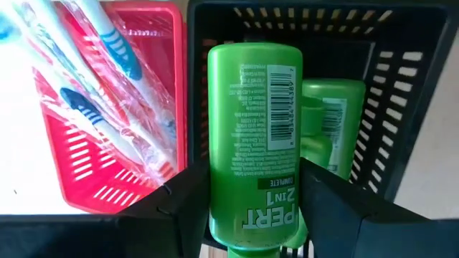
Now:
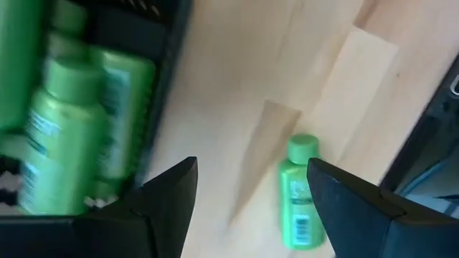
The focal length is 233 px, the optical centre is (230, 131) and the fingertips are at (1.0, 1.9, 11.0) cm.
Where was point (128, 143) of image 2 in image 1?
[345, 168]
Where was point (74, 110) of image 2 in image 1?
[309, 142]
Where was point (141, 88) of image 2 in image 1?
[356, 112]
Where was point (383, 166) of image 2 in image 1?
out of view
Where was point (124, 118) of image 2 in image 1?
[340, 144]
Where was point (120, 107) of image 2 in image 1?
[338, 134]
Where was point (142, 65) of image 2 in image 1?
[356, 89]
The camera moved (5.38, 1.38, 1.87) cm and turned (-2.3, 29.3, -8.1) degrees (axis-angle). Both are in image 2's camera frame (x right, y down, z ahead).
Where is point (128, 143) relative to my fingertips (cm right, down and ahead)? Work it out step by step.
In image 1: (345, 168)
Lens distortion: small
Without the rotation = (345, 168) rotated by (2.3, -29.3, 8.1) degrees = (213, 161)
Disparity in x = 213 - 128 = 85 px
Pixels from centre = 213 - 230 = -17 px
Depth = (focal length · move right - pixels from centre · move ahead) / disparity = (233 · 5.38 - (-17) · 1.87) / 85 = (1253.54 - (-31.79)) / 85 = 1285.33 / 85 = 15.1 cm
Right of the camera = (x - centre x) · depth / focal length = (128 - 230) · 15.1 / 233 = -6.6 cm
Down from the camera = (y - centre y) · depth / focal length = (143 - 131) · 15.1 / 233 = 0.8 cm
From the fingertips = (right, down, depth) - fingertips = (-6.6, 0.8, 15.1) - (1.0, 1.9, 11.0) = (-7.6, -1.1, 4.1) cm
Is that point where the fingertips would close? no
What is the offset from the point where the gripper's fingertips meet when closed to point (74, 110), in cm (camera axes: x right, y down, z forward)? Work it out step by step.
In image 1: (309, 142)
Lens distortion: small
Without the rotation = (309, 142) rotated by (2.3, -29.3, 8.1) degrees = (185, 134)
Disparity in x = 185 - 74 = 111 px
Pixels from centre = 185 - 230 = -45 px
Depth = (focal length · move right - pixels from centre · move ahead) / disparity = (233 · 5.38 - (-45) · 1.87) / 111 = (1253.54 - (-84.15)) / 111 = 1337.69 / 111 = 12.1 cm
Right of the camera ≈ -8.3 cm
Down from the camera ≈ -1.1 cm
From the fingertips = (right, down, depth) - fingertips = (-8.3, -1.1, 12.1) - (1.0, 1.9, 11.0) = (-9.3, -3.0, 1.1) cm
Is that point where the fingertips would close? no
